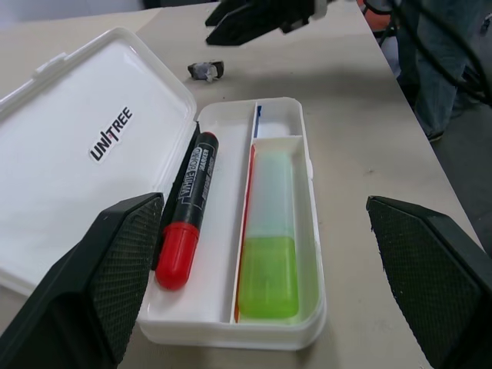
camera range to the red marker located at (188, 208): 16 centimeters
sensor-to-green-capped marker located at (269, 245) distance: 15 centimeters
